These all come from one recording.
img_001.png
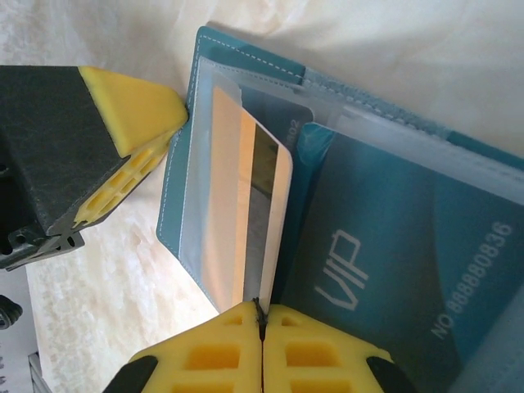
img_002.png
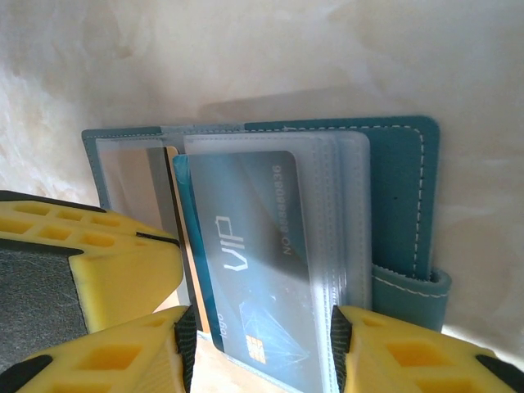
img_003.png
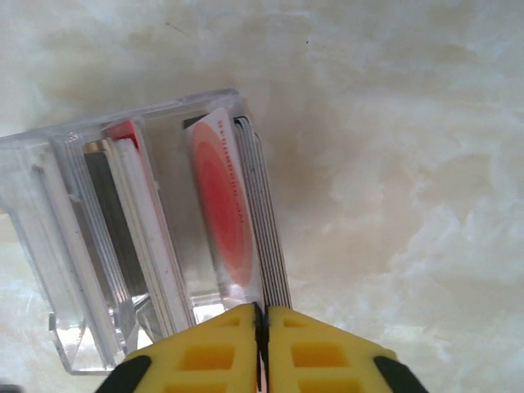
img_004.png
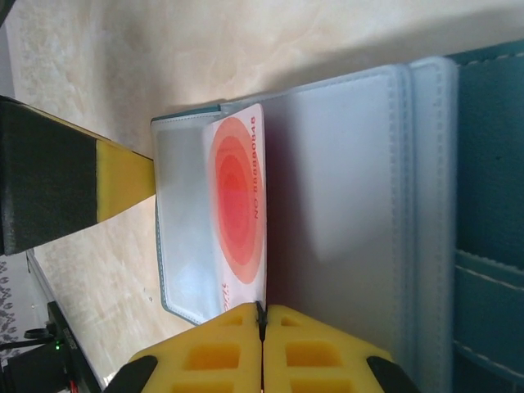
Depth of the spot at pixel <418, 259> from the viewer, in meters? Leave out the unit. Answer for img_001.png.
0.068

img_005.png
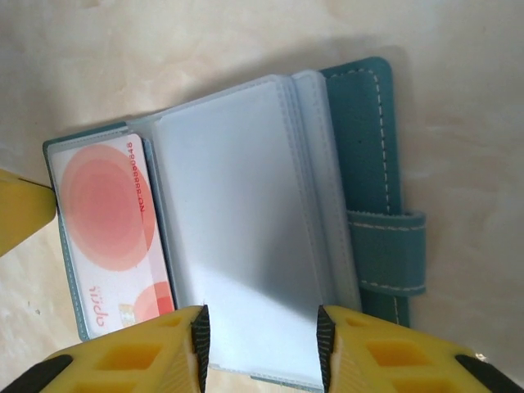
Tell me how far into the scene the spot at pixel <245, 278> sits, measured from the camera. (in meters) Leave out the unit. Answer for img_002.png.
0.114

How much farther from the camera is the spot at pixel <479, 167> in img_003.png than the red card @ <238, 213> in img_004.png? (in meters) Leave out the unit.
0.057

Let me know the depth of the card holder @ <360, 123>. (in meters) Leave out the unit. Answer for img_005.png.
0.087

